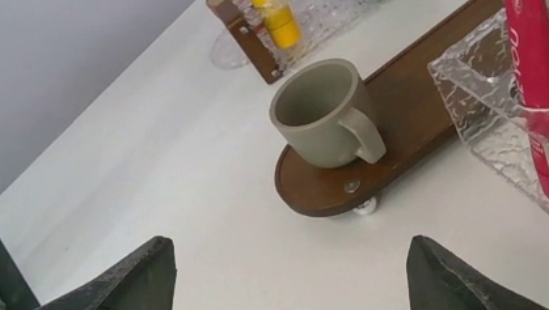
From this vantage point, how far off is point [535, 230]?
314 mm
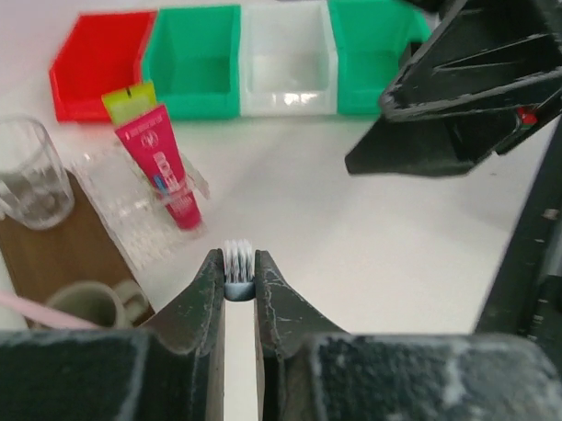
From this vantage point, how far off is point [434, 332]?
370 mm
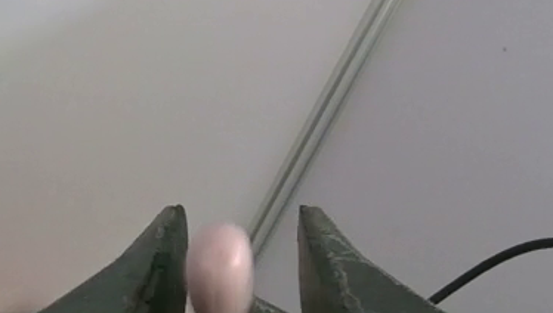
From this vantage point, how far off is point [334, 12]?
886 mm
